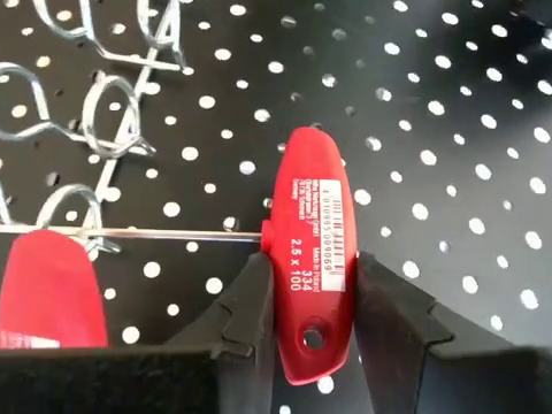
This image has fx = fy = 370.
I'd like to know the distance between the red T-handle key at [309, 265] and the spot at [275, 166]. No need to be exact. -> roughly 74 mm
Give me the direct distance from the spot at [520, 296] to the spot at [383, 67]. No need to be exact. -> roughly 120 mm
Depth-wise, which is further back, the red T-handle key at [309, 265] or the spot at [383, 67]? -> the spot at [383, 67]
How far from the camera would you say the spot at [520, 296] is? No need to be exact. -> roughly 156 mm
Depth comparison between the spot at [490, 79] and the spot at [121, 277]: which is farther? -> the spot at [490, 79]
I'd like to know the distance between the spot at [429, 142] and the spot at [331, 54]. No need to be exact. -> roughly 62 mm
